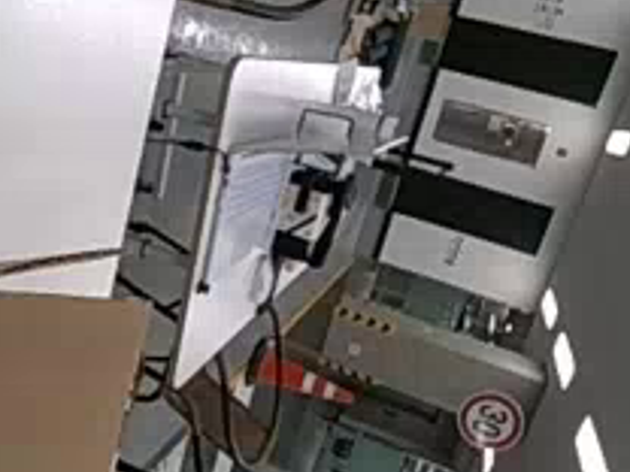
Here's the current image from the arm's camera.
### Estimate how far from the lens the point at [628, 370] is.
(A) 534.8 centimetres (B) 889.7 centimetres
(A) 534.8 centimetres

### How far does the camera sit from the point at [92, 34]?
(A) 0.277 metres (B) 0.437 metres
(B) 0.437 metres

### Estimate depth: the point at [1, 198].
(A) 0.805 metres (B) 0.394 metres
(B) 0.394 metres

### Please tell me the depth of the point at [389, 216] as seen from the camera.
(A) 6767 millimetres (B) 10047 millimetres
(B) 10047 millimetres

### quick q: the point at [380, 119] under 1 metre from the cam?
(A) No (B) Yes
(A) No

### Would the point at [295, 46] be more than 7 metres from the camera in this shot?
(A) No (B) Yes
(A) No

